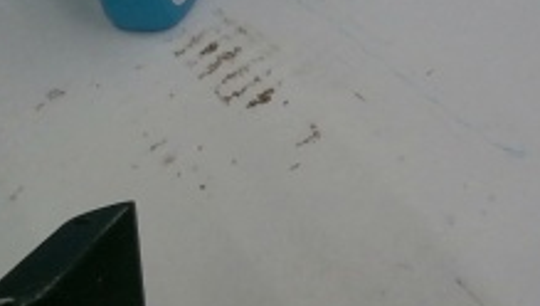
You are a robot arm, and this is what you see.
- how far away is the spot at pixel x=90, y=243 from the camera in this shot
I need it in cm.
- 8.1 cm
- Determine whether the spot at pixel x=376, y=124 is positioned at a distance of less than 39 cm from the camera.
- yes
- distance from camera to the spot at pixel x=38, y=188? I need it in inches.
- 9.4 in
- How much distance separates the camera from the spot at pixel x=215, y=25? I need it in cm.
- 29.6 cm
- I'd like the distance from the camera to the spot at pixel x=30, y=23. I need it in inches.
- 12.1 in
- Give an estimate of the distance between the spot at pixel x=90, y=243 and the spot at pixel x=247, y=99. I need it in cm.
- 18.6 cm
